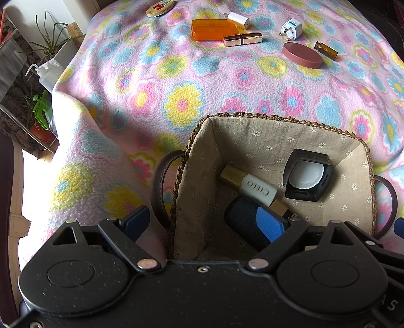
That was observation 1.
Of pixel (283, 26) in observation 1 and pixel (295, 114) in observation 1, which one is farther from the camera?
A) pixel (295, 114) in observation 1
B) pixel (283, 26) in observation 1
B) pixel (283, 26) in observation 1
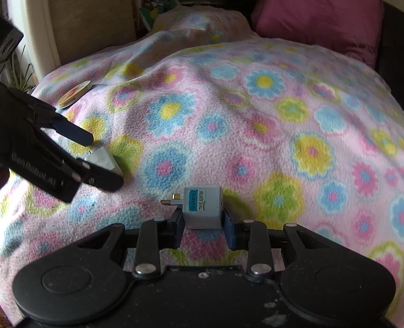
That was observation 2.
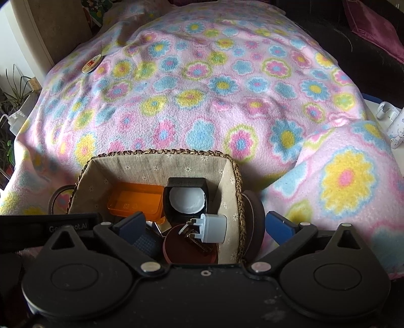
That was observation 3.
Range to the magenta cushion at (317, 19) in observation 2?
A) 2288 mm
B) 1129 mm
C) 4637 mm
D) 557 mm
D) 557 mm
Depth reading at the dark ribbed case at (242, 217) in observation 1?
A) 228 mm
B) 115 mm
A) 228 mm
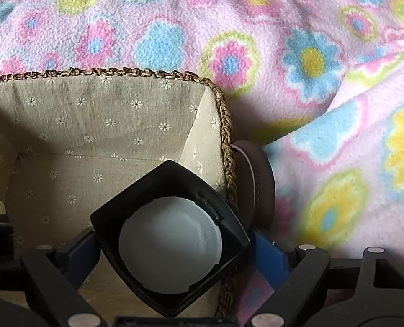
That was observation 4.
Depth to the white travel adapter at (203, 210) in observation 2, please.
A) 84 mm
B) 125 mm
B) 125 mm
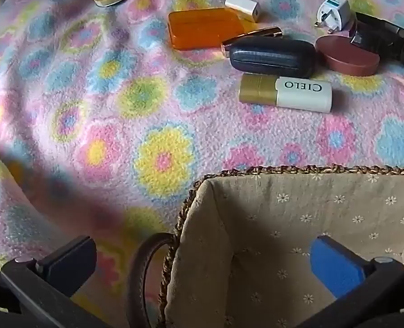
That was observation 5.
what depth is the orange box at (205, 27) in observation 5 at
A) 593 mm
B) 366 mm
B) 366 mm
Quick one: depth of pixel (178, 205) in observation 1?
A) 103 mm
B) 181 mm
B) 181 mm
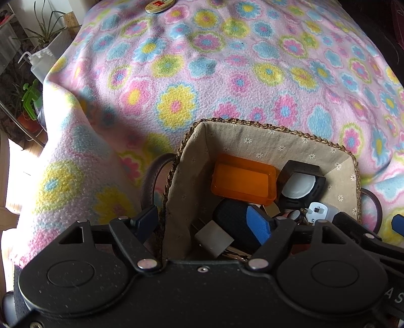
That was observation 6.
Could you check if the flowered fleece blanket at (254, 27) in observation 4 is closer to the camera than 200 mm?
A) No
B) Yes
A) No
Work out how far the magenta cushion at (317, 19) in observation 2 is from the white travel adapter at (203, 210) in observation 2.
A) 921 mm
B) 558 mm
A) 921 mm
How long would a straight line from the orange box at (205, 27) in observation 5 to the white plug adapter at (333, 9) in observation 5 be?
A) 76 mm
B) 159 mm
B) 159 mm
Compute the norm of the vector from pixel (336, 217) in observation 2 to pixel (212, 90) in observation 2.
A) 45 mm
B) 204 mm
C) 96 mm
B) 204 mm
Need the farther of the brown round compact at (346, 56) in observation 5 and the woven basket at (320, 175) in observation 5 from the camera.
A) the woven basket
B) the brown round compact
B) the brown round compact
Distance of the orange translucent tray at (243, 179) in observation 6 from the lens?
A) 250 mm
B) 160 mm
A) 250 mm
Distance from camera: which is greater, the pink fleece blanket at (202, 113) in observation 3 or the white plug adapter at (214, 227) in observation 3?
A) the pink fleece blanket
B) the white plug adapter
A) the pink fleece blanket
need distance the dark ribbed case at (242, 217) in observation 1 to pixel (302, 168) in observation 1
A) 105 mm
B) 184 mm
A) 105 mm
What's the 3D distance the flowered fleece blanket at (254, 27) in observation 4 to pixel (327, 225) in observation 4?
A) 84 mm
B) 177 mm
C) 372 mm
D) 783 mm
B) 177 mm
